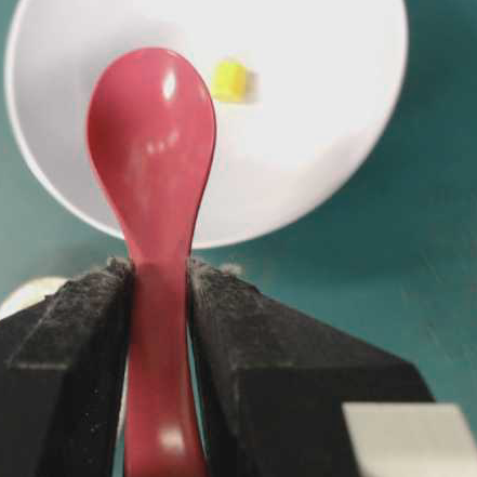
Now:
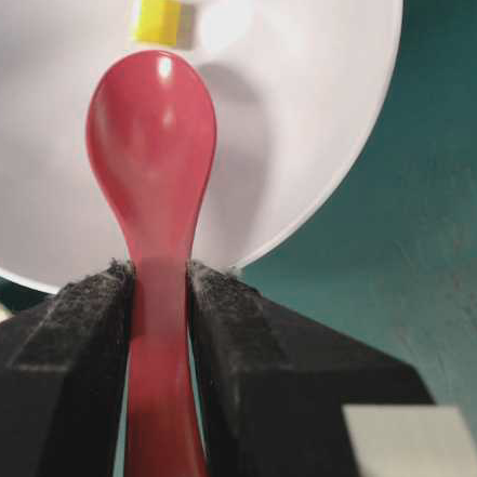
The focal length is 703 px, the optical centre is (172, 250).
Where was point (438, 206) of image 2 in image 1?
[453, 222]
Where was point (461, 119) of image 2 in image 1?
[466, 155]
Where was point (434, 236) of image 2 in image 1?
[451, 248]
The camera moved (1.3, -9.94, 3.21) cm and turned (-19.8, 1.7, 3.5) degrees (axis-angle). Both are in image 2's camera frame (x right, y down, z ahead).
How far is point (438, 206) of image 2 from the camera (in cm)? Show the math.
Match in image 1: (453, 222)
Lens distortion: small
With the camera's turn undone = (453, 222) rotated by (19.8, -1.7, -3.5) degrees = (441, -52)
Shift in y = -52 − 206 = -258 px
Pixels from centre = -52 − 250 = -302 px
Depth = (focal length × move down − pixels from centre × move ahead) / shift = (703 × (-9.94) − (-302) × 3.21) / (-258) = (-6987.82 − (-969.42)) / (-258) = -6018.4 / (-258) = 23.3 cm
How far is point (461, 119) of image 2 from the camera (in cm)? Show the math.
Match in image 1: (466, 155)
Lens distortion: small
With the camera's turn undone = (466, 155) rotated by (19.8, -1.7, -3.5) degrees = (461, -133)
Shift in y = -133 − 119 = -252 px
Pixels from centre = -133 − 250 = -383 px
Depth = (focal length × move down − pixels from centre × move ahead) / shift = (703 × (-9.94) − (-383) × 3.21) / (-252) = (-6987.82 − (-1229.43)) / (-252) = -5758.39 / (-252) = 22.9 cm
